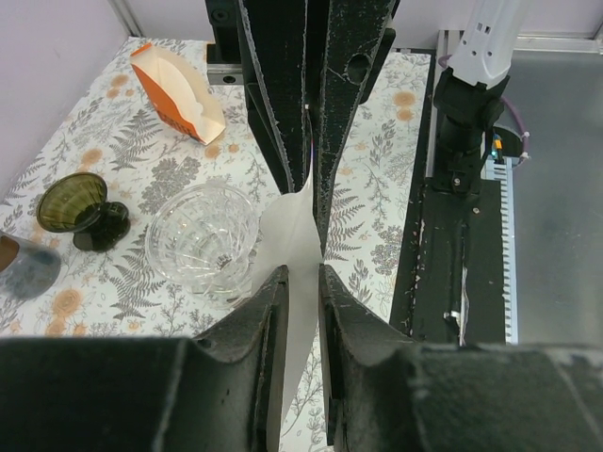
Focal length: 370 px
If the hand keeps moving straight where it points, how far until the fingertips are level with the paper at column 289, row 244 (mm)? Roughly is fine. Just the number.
11
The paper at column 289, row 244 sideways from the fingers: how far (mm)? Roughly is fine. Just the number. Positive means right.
-5
